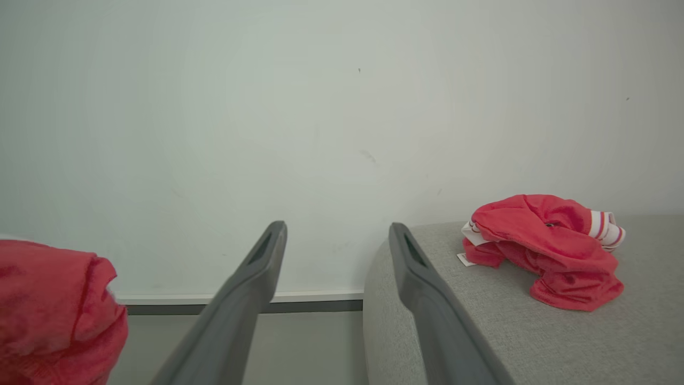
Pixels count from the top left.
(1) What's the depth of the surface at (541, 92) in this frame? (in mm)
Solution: It's roughly 492 mm from the lens.
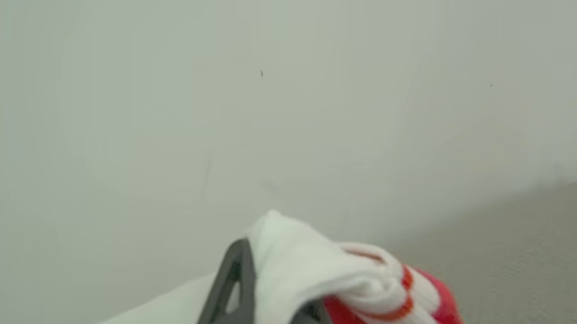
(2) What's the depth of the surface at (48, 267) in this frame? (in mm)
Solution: It's roughly 500 mm from the lens.
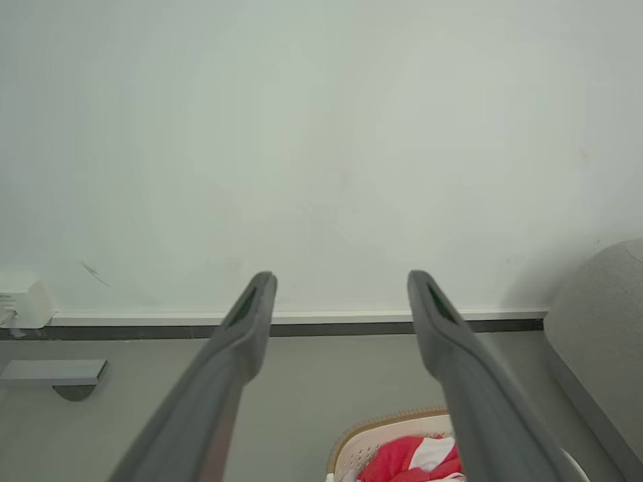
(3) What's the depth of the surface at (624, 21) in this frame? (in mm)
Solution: It's roughly 473 mm from the lens.
